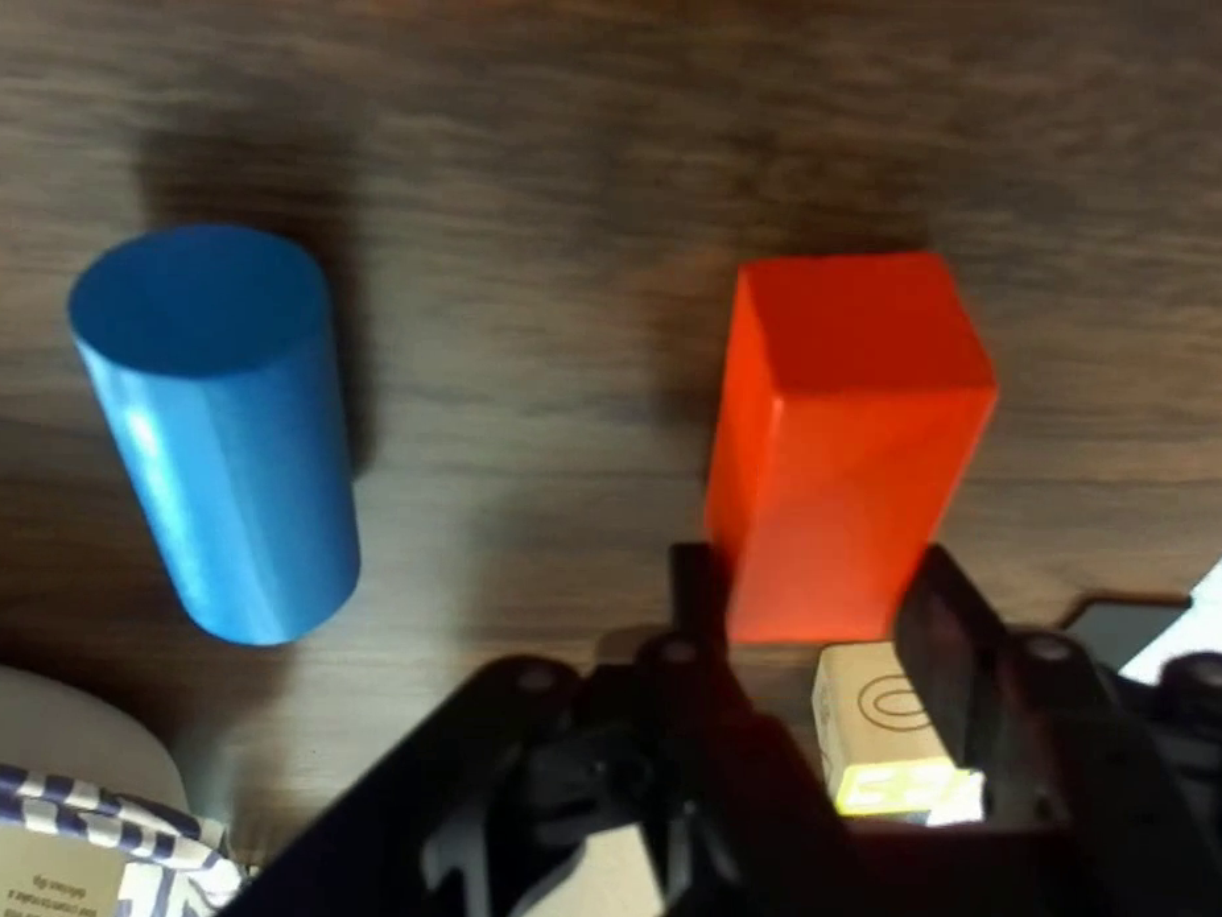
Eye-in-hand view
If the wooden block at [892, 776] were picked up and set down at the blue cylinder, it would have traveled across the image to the left.
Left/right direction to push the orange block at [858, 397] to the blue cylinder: left.
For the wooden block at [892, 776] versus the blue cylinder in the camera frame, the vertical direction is down.
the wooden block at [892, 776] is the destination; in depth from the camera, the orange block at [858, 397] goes farther
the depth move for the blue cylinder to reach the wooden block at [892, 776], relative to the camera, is farther
